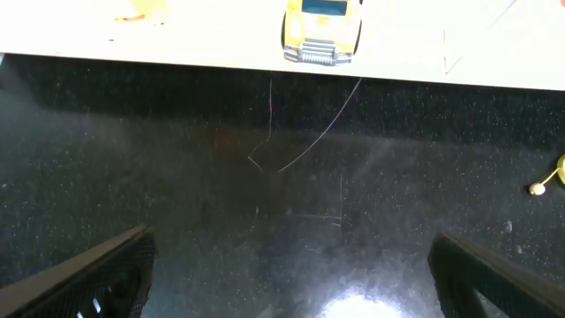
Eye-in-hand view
camera range to the yellow toy truck at [322, 31]:
20.7 centimeters
the point at [514, 148] distance from lens:
31.5 centimeters
the point at [404, 268] depth:
28.8 centimeters
camera-to-point at [454, 60] distance:
23.0 centimeters
measured depth of the point at [491, 286]:
7.1 centimeters
depth of the point at [341, 240]:
29.9 centimeters
sensor-to-point at [345, 48] distance:
21.2 centimeters
